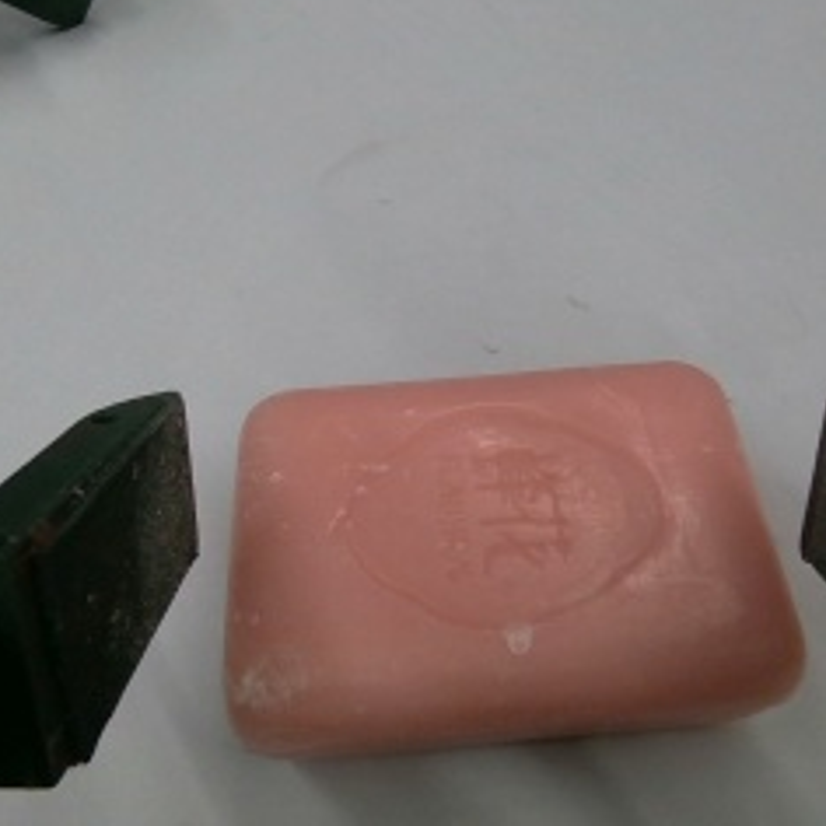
Q1. Would the soap at (505, 572) make it through a 3.2 cm-wide passage?
A1. No.

Q2. Can you tell how far the soap at (505, 572) is from the camera in cm?
A2. 10.3 cm.

